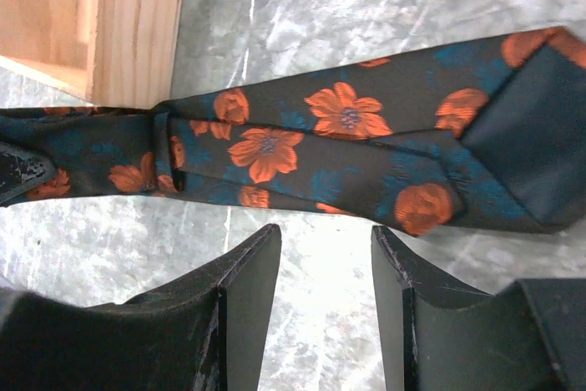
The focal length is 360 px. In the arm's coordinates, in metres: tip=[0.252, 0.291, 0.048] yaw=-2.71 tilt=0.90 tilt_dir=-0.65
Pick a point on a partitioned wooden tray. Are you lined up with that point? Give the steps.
Partitioned wooden tray: at (92, 29)
Spot straight below the gripper: (353, 224)
Error right in the picture ≈ -0.133 m
Error up in the picture ≈ 0.098 m
Picture right, in the arm's axes = (cos(yaw), sin(yaw)) = (cos(-2.71), sin(-2.71)) = (-0.908, -0.418)
Picture up, in the arm's axes = (-sin(yaw), cos(yaw)) = (0.418, -0.908)
Move = error right × picture right + error up × picture up = -0.133 × (-0.908, -0.418) + 0.098 × (0.418, -0.908) = (0.162, -0.033) m
Target = tip + move = (0.252, 0.291) + (0.162, -0.033) = (0.414, 0.258) m
Length of the move = √(0.162² + (-0.033)²) = 0.165 m
Lined up (within 0.02 m)? 0.165 ≥ 0.02, so no
